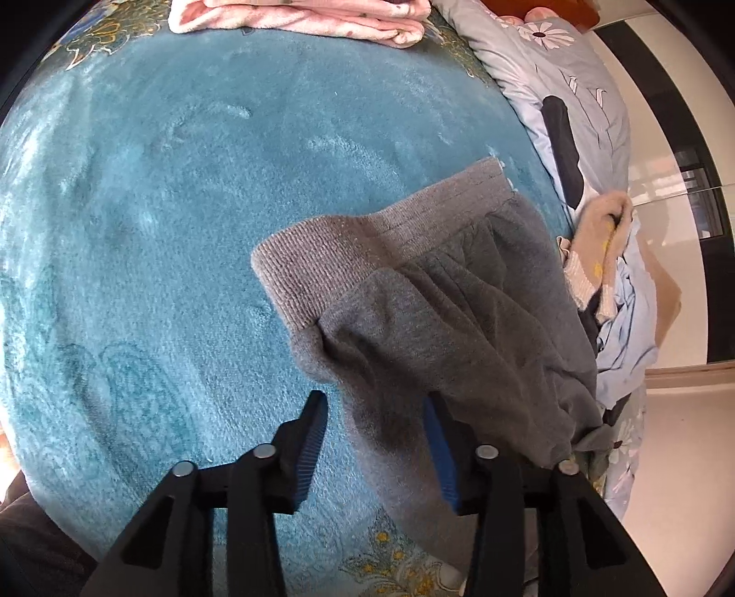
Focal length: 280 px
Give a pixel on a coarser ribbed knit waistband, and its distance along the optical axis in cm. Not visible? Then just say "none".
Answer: (348,256), 13.1 cm
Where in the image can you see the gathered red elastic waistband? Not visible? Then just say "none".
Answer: none
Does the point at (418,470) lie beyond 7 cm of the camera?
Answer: yes
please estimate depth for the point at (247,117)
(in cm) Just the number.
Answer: 12.9
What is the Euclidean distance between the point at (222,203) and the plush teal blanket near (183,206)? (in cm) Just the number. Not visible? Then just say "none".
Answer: 2.1
